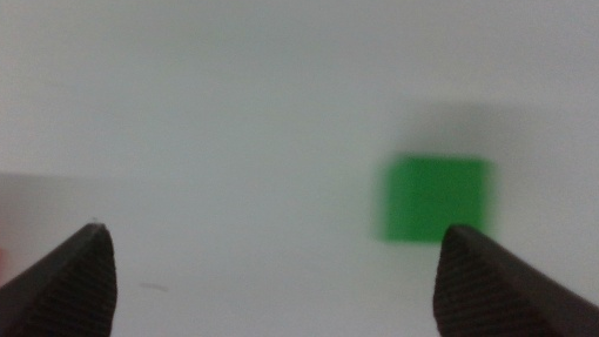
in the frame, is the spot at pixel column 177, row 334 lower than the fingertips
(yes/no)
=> Yes
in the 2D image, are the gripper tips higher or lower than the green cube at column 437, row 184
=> Lower
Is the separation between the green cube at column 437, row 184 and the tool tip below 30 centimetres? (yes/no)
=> Yes
